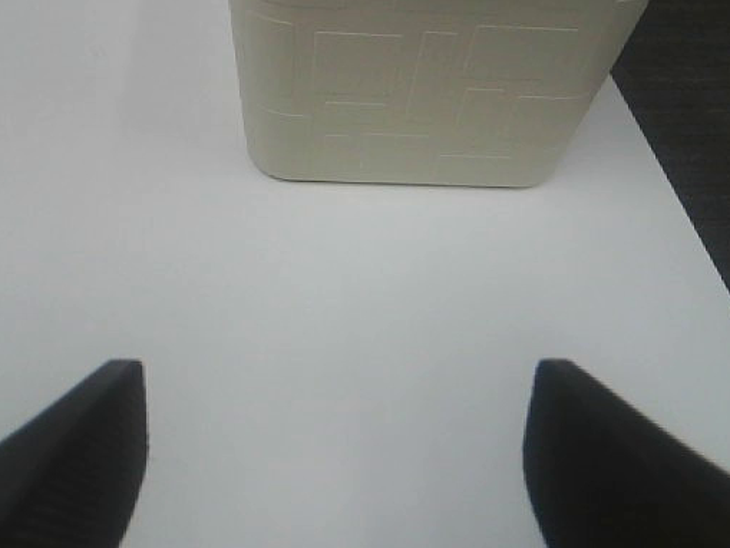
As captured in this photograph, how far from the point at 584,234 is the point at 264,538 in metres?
0.246

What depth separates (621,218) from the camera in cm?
43.6

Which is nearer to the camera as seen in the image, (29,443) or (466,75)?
(29,443)

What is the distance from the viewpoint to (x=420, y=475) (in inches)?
12.79

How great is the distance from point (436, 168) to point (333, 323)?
11.2cm

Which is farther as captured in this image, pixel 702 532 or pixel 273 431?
pixel 273 431

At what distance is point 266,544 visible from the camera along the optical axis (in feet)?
0.988

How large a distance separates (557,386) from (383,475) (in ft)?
0.741

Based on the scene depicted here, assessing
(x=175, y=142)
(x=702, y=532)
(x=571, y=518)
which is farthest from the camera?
(x=175, y=142)

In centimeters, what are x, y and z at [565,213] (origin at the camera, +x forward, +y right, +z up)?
(43.4, 12.0, 3.7)

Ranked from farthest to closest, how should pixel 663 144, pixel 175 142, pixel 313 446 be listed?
pixel 663 144, pixel 175 142, pixel 313 446

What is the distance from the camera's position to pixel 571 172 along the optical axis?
1.497 feet

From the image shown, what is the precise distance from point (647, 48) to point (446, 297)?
160.9cm

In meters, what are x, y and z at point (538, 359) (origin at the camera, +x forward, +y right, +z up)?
(0.368, 0.087, -0.042)

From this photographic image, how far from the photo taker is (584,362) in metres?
0.370

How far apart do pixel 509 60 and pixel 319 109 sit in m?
0.097

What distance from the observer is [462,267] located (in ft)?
1.307

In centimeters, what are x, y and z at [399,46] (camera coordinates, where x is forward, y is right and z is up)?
(32.7, 1.6, 10.5)

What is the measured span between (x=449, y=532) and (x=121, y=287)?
7.79 inches

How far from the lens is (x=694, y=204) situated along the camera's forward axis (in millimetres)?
1448

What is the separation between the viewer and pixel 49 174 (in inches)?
16.07

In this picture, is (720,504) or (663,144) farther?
(663,144)

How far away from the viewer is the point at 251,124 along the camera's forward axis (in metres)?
0.383
